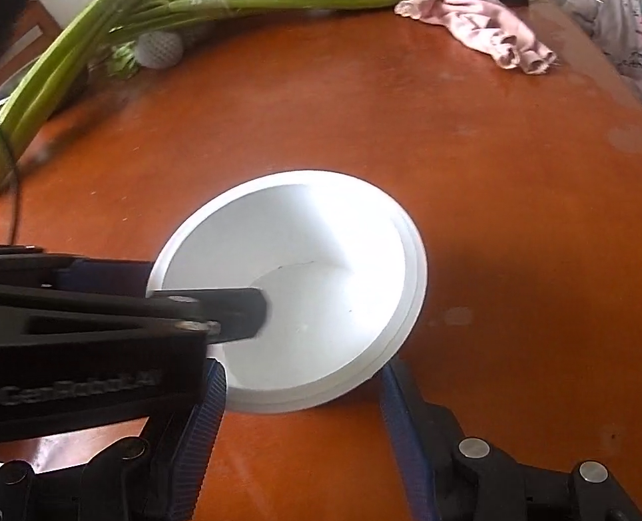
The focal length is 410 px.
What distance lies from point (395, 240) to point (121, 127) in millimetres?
338

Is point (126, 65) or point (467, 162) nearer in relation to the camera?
point (467, 162)

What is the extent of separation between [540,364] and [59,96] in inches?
19.78

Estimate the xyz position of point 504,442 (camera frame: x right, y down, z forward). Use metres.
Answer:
(0.077, 0.075, 0.147)

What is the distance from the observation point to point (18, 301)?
0.078m

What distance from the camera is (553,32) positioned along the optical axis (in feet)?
1.194

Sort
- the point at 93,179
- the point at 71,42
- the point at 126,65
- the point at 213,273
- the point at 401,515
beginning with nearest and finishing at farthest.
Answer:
the point at 401,515 → the point at 213,273 → the point at 93,179 → the point at 71,42 → the point at 126,65

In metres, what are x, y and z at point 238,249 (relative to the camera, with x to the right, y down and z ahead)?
(-0.036, -0.005, 0.176)

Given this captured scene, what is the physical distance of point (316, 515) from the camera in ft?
0.466

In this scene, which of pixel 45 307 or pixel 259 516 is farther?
pixel 259 516

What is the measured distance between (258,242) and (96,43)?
393mm

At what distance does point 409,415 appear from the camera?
9.0 centimetres

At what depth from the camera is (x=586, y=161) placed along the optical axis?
0.773 ft

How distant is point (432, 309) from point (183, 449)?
0.464 feet

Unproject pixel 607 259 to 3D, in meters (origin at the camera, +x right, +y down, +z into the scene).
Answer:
(0.160, -0.001, 0.189)

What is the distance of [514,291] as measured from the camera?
18.9 cm

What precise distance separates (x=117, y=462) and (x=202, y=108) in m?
0.340

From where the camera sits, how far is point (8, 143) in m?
0.335

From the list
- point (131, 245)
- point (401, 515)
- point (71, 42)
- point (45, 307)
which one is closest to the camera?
point (45, 307)

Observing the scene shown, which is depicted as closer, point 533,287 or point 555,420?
point 555,420

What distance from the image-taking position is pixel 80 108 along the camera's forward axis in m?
0.428

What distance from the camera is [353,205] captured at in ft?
0.524

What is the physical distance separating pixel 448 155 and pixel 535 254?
0.300ft
